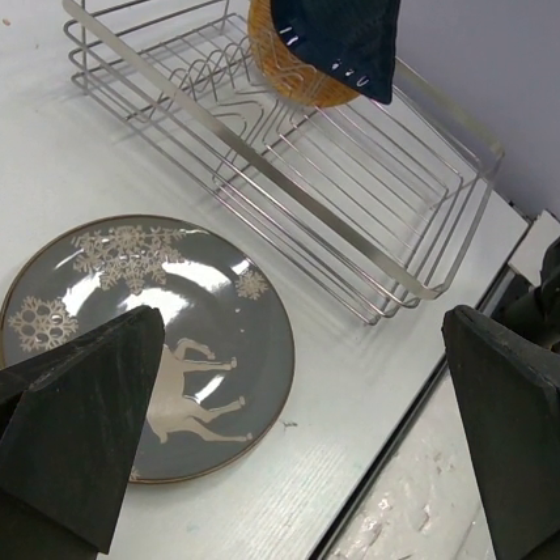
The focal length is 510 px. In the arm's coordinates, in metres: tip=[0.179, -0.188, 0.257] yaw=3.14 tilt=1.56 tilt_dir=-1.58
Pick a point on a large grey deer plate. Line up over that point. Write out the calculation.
Large grey deer plate: pixel (221, 389)
Where the gripper would land: (131, 497)
Gap right in the image ≈ 0.049 m
Gap up in the image ≈ 0.079 m
Image right, in the arm's axes = (cos(yaw), sin(yaw)) = (cos(3.14), sin(3.14)) = (-1.000, 0.002)
Image up, in the arm's axes = (-sin(yaw), cos(yaw)) = (-0.002, -1.000)
Move = gap right × image right + gap up × image up = 0.049 × (-1.000, 0.002) + 0.079 × (-0.002, -1.000) = (-0.049, -0.079) m
New position = tip + move = (0.179, -0.188) + (-0.049, -0.079) = (0.130, -0.267) m
Length of the move = √((-0.049)² + (-0.079)²) = 0.093 m
Already lined up (within 0.02 m)? 0.093 ≥ 0.02, so no
